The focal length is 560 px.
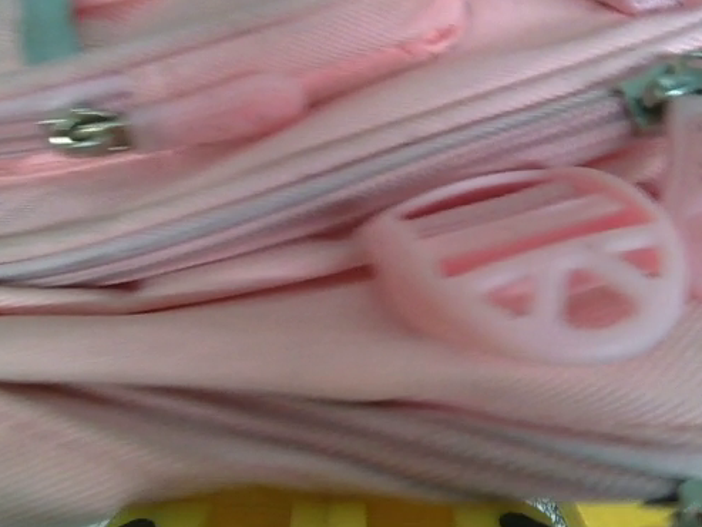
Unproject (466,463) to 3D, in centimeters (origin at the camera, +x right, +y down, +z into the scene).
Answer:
(1.4, 2.4, 6.7)

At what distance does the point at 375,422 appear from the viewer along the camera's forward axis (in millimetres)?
68

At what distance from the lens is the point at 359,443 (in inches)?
2.66

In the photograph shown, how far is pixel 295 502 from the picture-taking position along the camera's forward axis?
0.066m

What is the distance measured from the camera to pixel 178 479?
2.71 inches

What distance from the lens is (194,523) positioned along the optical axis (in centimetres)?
6.1

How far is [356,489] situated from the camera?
0.220 feet

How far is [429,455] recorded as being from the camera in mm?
67

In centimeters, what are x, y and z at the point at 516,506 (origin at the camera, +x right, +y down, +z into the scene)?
(1.9, 2.8, 6.7)

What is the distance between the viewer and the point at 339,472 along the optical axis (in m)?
0.067

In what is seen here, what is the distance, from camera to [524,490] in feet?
0.220
